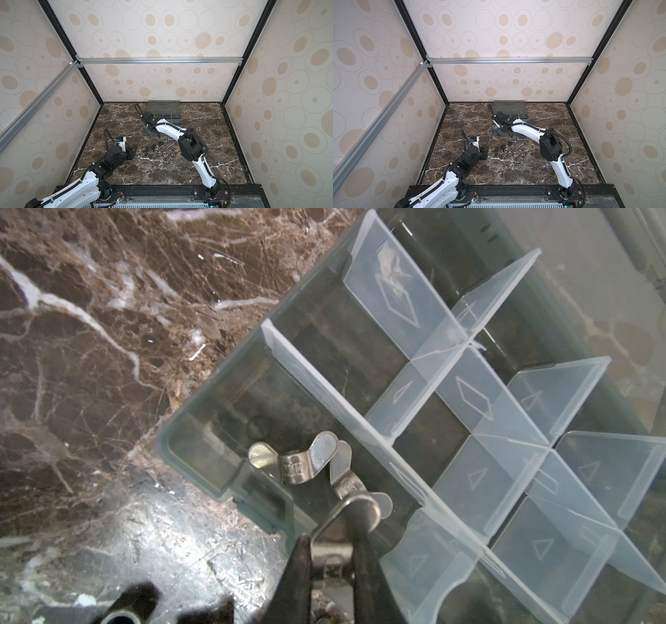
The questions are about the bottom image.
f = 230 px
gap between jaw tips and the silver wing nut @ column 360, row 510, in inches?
0.8 in.
